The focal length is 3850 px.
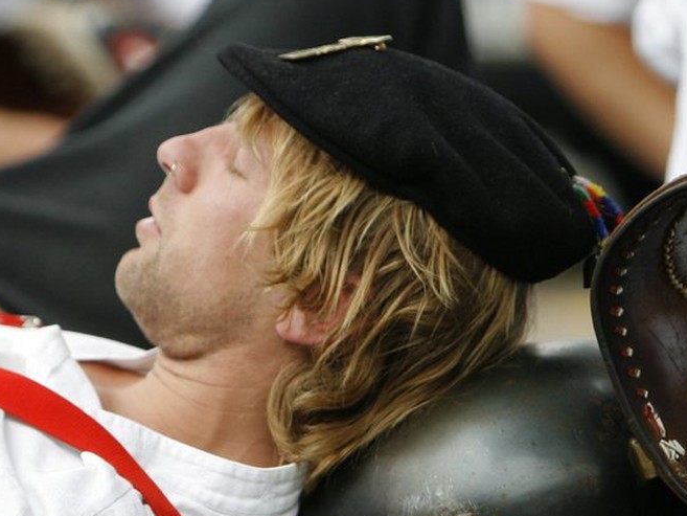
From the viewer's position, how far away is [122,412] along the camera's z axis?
554cm

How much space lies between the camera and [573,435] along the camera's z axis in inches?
201

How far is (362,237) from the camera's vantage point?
5296 mm

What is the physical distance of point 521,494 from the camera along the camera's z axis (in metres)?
4.97

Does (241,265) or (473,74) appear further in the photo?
(473,74)

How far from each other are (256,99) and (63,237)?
1.68 m

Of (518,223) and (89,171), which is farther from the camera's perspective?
(89,171)

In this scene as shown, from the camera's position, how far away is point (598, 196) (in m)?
5.45

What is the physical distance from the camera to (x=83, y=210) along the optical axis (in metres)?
7.15

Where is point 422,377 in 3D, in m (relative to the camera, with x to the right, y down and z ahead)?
(0.11, 0.17, 5.42)

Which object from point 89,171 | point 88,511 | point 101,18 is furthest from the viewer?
point 101,18

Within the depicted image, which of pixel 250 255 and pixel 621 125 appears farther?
pixel 621 125

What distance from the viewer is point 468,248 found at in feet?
17.4

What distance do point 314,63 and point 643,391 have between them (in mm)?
660

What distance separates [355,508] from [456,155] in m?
0.50

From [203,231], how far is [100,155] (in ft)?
6.03

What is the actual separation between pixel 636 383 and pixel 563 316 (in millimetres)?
7007

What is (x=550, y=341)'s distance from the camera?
18.2 feet

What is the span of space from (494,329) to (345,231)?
0.96 feet

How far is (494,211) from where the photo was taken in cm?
515

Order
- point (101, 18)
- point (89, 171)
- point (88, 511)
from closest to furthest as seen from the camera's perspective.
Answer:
point (88, 511) < point (89, 171) < point (101, 18)

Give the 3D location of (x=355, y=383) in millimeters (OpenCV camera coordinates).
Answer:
(16, 175, 5363)

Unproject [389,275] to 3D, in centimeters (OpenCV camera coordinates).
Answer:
(6, 2, 536)
